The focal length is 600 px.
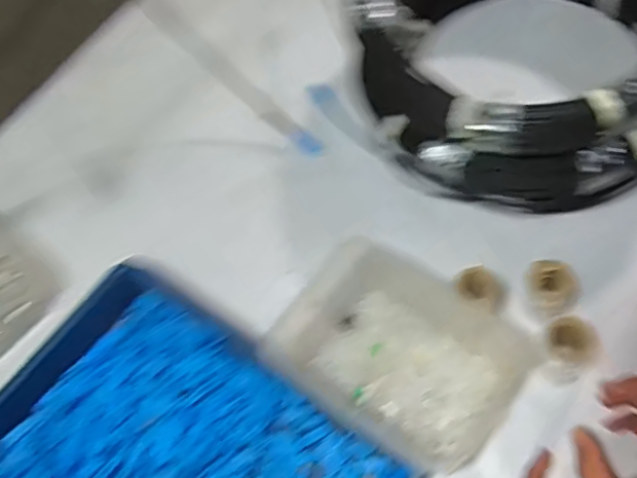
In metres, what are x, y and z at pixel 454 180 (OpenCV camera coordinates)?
(0.116, -0.049, 0.496)

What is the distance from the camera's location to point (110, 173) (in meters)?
0.657

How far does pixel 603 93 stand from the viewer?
41.1cm

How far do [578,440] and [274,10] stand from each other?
0.518 m

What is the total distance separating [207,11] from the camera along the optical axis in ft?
2.227

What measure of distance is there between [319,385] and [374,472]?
0.268 feet

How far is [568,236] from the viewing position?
53.1 cm

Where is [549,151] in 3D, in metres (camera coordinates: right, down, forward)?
(0.175, -0.066, 0.434)

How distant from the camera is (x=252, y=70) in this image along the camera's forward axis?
2.136 feet

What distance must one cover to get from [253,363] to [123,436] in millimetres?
112

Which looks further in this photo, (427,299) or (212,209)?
(212,209)

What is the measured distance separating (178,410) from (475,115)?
13.04 inches

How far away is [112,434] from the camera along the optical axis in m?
0.522

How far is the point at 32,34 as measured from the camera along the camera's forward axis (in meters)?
1.555

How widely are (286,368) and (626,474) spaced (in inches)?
10.96

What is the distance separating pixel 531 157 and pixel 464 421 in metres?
0.218

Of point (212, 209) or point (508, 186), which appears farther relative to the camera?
point (212, 209)

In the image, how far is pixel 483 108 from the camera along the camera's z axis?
43.3cm

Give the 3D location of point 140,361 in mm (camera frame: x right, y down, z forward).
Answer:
(-141, 102, 544)

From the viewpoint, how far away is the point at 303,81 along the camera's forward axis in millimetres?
635
